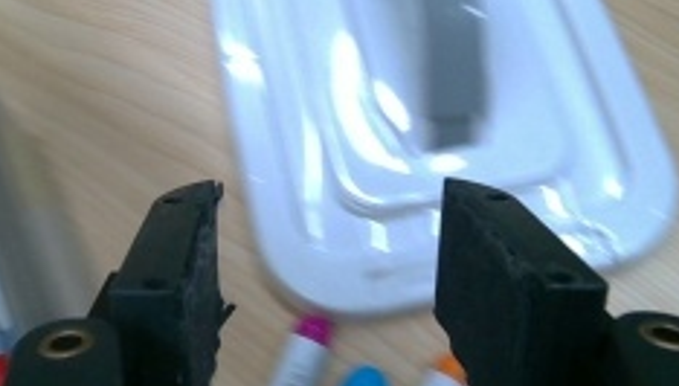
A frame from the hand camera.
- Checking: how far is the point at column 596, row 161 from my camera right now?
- Roughly 26.6 cm from the viewpoint.
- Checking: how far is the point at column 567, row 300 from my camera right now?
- Roughly 7.2 cm from the viewpoint.
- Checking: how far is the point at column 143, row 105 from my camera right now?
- Roughly 28.2 cm from the viewpoint.
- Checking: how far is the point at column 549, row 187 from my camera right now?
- Roughly 26.2 cm from the viewpoint.
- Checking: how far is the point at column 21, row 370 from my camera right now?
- Roughly 6.0 cm from the viewpoint.
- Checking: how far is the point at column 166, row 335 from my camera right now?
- Roughly 7.0 cm from the viewpoint.
